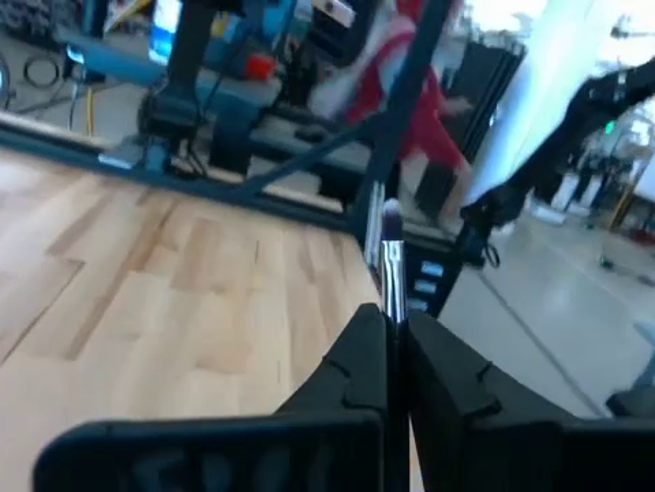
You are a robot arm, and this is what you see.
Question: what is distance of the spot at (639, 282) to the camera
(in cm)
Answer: 472.5

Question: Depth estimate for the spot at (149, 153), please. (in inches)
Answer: 29.1

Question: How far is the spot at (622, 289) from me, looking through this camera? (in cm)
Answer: 430.0

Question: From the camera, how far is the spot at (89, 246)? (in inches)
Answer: 20.6

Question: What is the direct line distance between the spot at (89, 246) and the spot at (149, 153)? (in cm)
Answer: 26.4

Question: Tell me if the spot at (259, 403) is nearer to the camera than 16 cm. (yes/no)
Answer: No.

